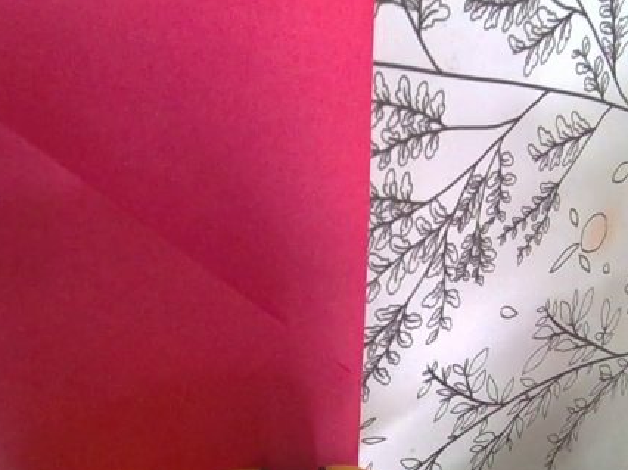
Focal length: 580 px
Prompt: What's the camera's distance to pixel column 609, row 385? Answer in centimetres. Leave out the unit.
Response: 14.8

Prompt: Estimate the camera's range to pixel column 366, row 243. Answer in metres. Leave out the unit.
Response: 0.090

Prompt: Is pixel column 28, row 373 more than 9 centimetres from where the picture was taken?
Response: no

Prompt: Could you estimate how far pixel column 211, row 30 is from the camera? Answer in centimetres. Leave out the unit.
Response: 6.9

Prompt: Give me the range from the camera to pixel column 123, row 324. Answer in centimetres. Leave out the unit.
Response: 7.1

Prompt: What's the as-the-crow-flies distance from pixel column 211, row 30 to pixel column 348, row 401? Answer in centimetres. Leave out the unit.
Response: 6.1

